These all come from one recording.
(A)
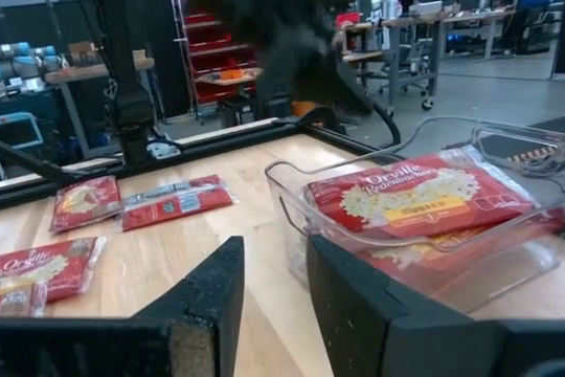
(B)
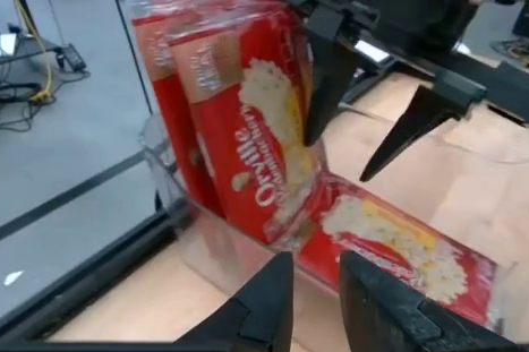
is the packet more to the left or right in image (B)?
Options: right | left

right

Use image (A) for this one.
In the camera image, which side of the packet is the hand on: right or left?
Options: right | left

right

